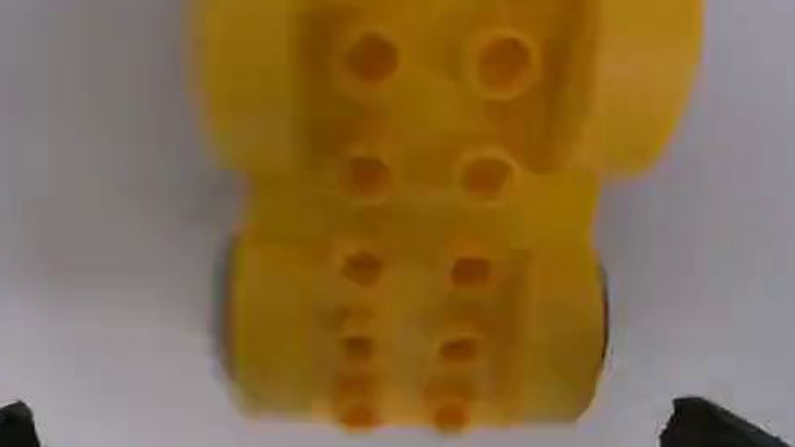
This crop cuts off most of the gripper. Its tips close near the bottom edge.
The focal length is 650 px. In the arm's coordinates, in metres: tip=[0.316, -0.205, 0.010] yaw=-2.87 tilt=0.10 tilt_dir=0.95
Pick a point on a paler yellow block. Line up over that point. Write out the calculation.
Paler yellow block: pixel (449, 23)
Going straight down, the gripper lands at: (361, 367)
Gap right in the image ≈ 0.012 m
Gap up in the image ≈ 0.057 m
Image right, in the arm's axes = (cos(yaw), sin(yaw)) = (cos(-2.87), sin(-2.87)) = (-0.963, -0.268)
Image up, in the arm's axes = (-sin(yaw), cos(yaw)) = (0.268, -0.963)
Move = gap right · image right + gap up · image up = 0.012 · (-0.963, -0.268) + 0.057 · (0.268, -0.963) = (0.004, -0.058) m
Target = tip + move = (0.316, -0.205) + (0.004, -0.058) = (0.320, -0.263) m
Distance to move = √(0.004² + (-0.058)²) = 0.058 m
Lined up already (within 0.02 m)? 0.058 ≥ 0.02, so no
